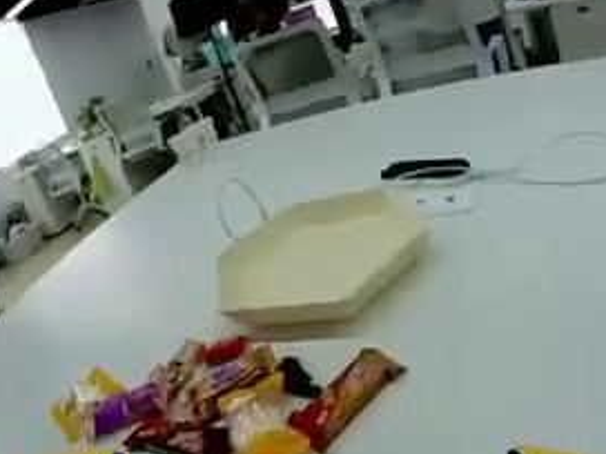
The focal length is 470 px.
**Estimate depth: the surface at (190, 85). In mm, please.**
Roughly 4502 millimeters from the viewpoint.

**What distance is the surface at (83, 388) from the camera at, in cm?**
Approximately 37.0 centimeters.

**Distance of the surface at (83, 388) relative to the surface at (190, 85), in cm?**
approx 451.7 centimeters

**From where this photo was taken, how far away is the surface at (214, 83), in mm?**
It's 4076 millimeters away.

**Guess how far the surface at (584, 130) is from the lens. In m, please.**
Somewhere near 0.527 meters.

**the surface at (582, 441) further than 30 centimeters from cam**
nope

